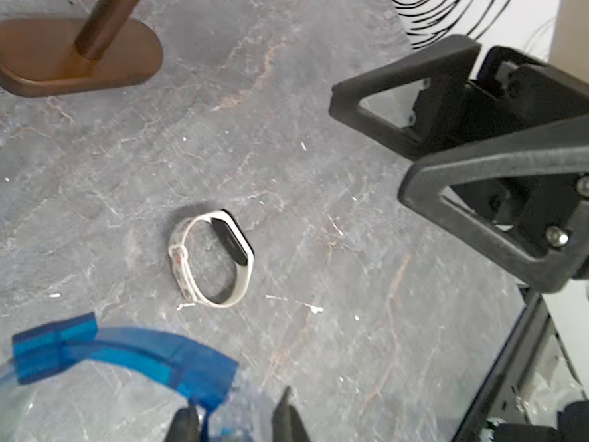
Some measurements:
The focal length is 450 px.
For this photo, is pixel 438,157 or pixel 418,342 closer to the camera? -> pixel 438,157
How far away does pixel 392,423 sit from the point where this was shot in inches? Leave out the unit. -> 17.8
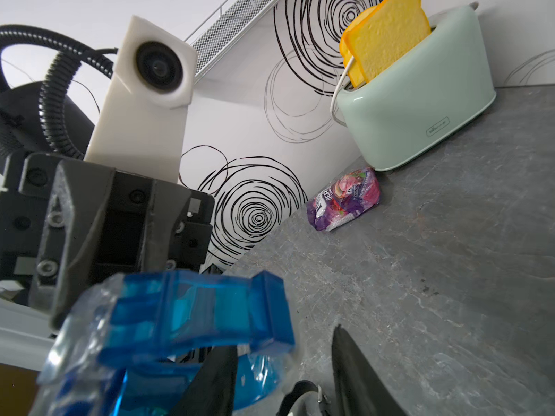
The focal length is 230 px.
For this photo, is the blue watch at pixel 190,313 or pixel 475,258 closer to the camera? -> blue watch at pixel 190,313
How far away does pixel 351,197 sit from the point where this was shot in inches? Leave out the unit. -> 16.7
